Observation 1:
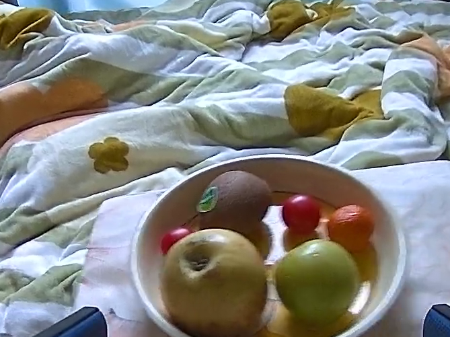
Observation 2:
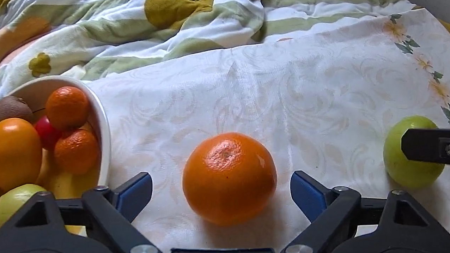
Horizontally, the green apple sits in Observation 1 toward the right.
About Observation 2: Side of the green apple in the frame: right.
